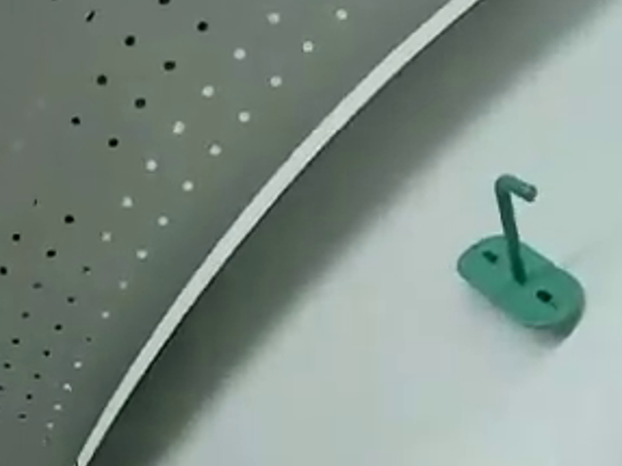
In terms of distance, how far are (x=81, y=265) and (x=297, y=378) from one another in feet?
0.522

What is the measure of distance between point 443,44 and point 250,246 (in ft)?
0.542

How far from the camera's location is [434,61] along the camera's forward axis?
24.1cm

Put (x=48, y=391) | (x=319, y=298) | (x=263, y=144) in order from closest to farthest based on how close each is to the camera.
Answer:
1. (x=319, y=298)
2. (x=263, y=144)
3. (x=48, y=391)

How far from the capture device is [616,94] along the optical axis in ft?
0.479

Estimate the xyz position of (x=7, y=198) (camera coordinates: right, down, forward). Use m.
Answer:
(-0.172, -0.031, 0.220)

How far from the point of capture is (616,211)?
0.125 m

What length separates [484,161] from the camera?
17.8 cm

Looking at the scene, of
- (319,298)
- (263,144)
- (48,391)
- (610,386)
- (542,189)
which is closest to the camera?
(610,386)

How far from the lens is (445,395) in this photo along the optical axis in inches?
5.43

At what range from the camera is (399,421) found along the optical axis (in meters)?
0.145

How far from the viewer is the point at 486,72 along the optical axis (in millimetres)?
205

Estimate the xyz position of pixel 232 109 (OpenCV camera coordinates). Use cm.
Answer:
(-4.3, -6.9, 24.5)

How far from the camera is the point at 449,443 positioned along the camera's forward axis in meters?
0.128

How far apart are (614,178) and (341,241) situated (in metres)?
0.124

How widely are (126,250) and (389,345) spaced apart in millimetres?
177

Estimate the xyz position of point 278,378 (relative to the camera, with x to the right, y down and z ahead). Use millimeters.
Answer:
(-16, 66, 202)

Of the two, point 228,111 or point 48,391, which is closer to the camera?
point 228,111

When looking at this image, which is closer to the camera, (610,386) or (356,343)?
(610,386)

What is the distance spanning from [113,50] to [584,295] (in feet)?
0.756

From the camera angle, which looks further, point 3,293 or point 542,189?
point 3,293

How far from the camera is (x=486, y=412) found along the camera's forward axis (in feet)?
0.409

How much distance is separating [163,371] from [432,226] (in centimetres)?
21.1
